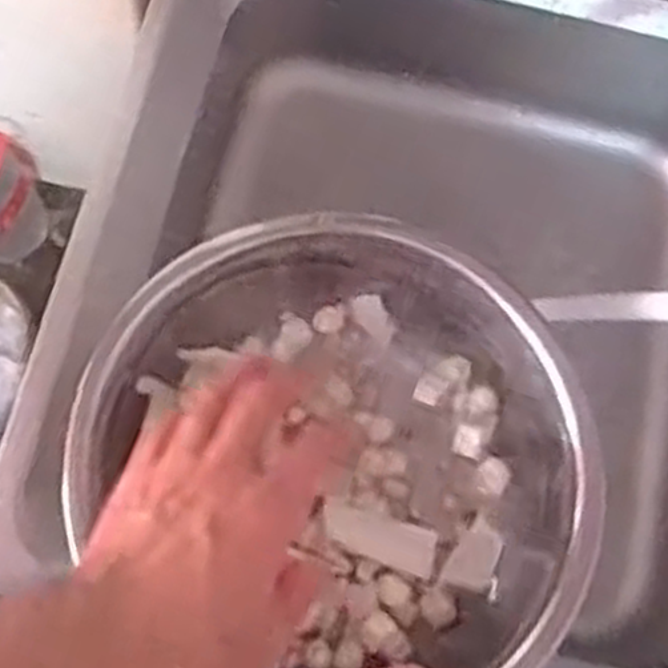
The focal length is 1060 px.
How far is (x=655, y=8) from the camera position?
2.461 feet

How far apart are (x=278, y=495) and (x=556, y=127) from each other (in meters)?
0.558

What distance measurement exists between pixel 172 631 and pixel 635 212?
1.885ft

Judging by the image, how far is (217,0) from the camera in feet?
2.397

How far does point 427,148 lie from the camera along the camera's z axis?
2.993 ft

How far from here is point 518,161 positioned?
898mm

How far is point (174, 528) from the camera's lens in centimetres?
43.5

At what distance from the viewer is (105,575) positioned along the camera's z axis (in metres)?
0.420

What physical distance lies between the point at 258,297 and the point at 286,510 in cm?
14.7

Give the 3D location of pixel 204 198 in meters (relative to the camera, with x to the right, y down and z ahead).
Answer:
(-0.106, -0.111, 0.854)

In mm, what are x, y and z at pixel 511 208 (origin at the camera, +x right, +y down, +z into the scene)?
(147, -107, 899)

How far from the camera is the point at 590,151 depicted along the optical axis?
0.887 m

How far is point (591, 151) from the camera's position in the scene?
0.886 meters

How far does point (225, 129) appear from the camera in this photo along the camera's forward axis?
0.857 m

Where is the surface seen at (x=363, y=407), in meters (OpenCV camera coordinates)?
(0.014, 0.036, 0.574)
